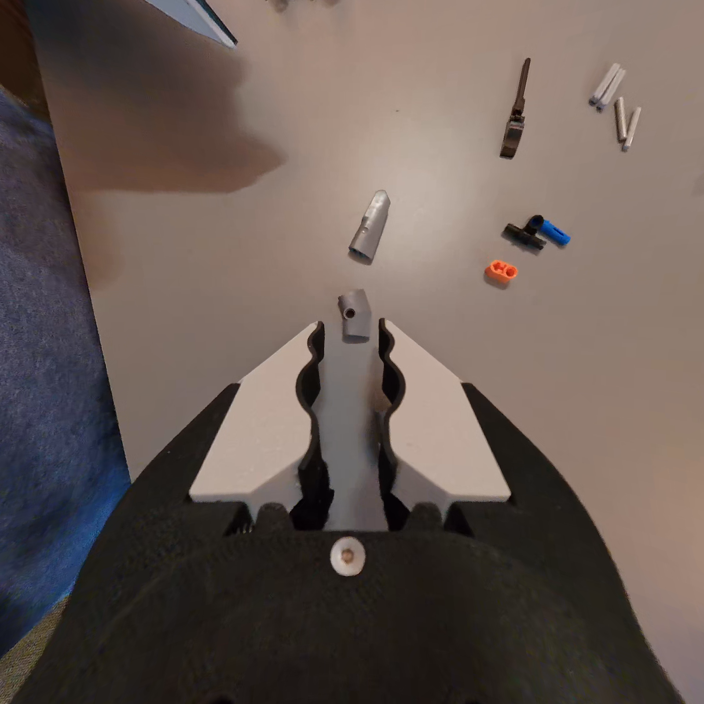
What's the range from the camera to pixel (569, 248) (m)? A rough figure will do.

0.17 m.

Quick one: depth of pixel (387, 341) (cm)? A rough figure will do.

Pixel (387, 341) sits about 12 cm away.

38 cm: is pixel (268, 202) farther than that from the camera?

no

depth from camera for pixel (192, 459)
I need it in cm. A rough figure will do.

That's 7 cm.

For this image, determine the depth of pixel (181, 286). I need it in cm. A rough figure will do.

It's about 18 cm away.

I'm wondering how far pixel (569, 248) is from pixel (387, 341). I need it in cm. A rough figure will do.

Around 13 cm, point to point.

